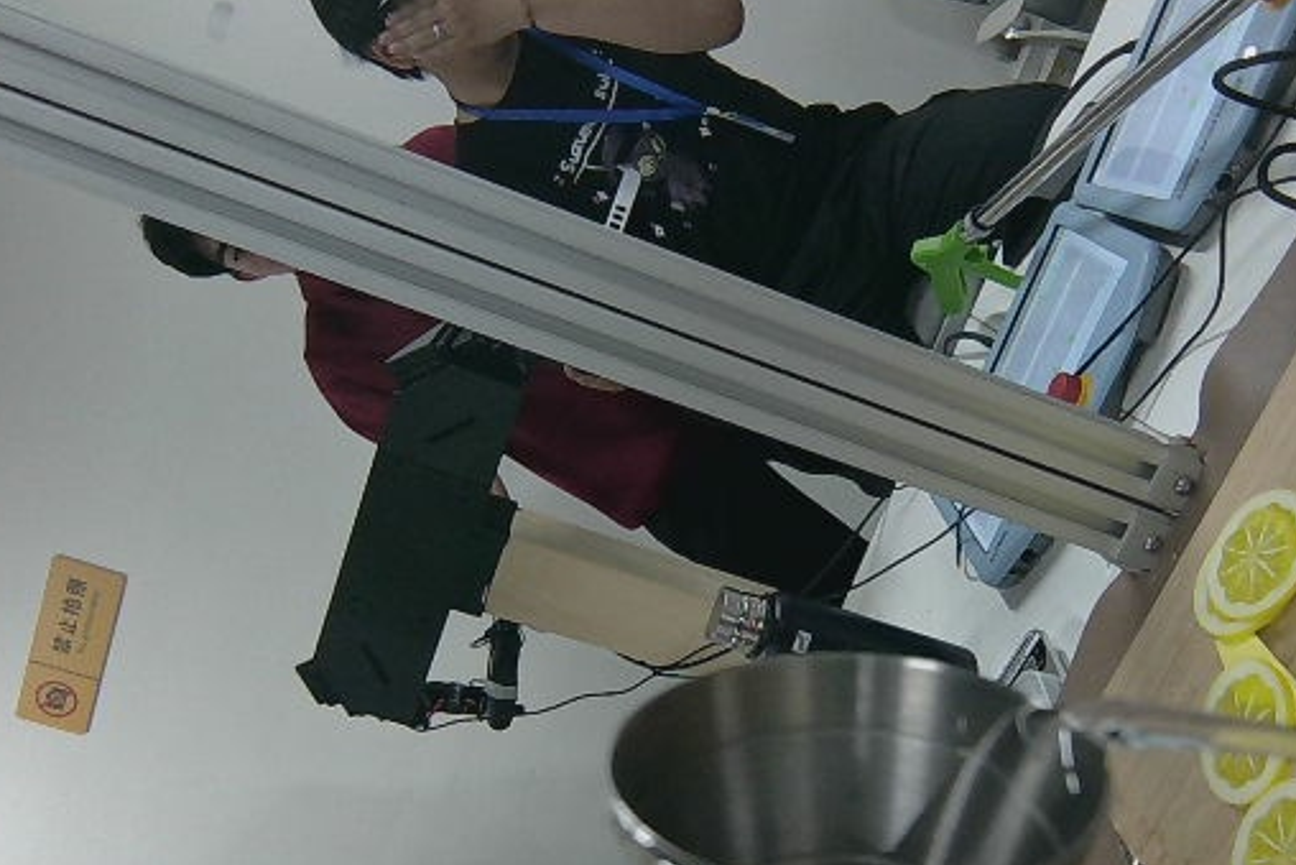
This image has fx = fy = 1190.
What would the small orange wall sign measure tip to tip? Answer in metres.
Roughly 0.37 metres
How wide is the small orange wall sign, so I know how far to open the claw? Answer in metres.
Roughly 0.15 metres
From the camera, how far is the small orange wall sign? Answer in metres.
Roughly 2.51 metres
